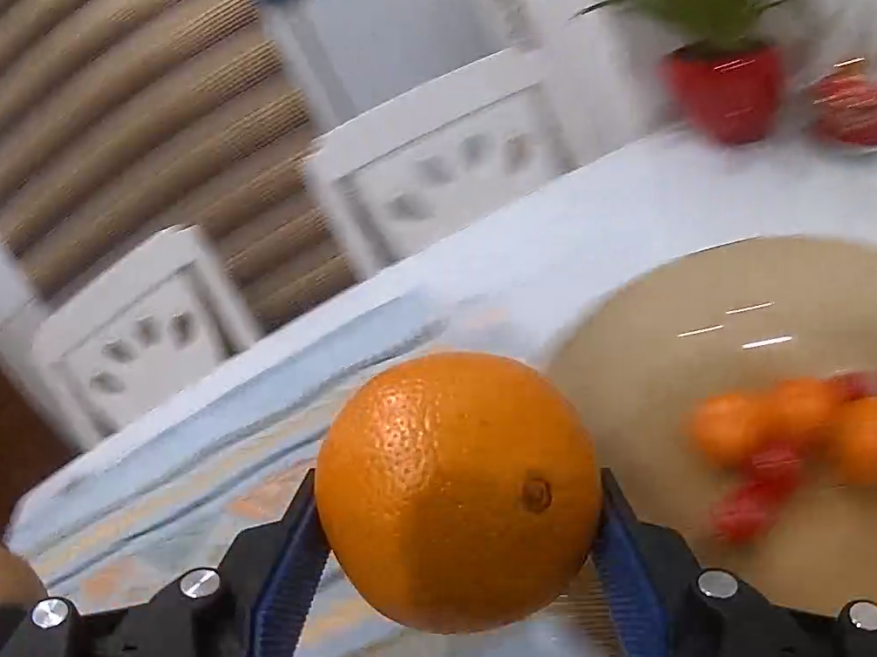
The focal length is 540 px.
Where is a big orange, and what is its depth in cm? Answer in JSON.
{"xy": [458, 480], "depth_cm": 9.3}
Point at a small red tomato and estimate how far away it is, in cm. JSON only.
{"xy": [778, 464], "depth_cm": 23.0}
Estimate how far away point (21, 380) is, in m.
1.662
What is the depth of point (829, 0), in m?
0.415
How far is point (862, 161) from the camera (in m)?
0.431
